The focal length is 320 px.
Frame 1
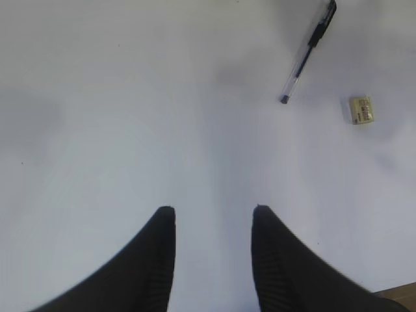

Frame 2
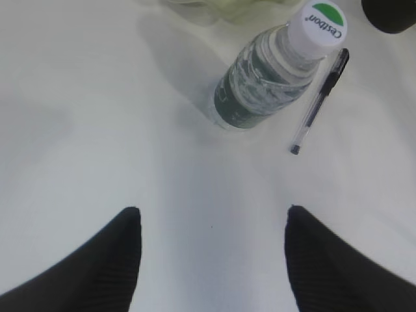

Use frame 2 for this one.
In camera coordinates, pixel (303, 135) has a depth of thirty-seven centimetres.
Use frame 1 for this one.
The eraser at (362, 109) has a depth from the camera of forty centimetres.
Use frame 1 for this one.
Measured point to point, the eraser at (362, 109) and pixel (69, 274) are thirty-nine centimetres apart.
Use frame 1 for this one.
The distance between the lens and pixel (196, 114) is thirty-eight centimetres.
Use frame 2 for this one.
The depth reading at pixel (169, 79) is thirty-five centimetres.
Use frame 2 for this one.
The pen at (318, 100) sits thirty-eight centimetres from the camera.
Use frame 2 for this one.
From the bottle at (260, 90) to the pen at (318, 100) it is seventeen centimetres.
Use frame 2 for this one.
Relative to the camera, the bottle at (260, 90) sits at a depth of twenty-five centimetres.
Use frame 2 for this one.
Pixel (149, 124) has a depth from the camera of thirty-three centimetres.
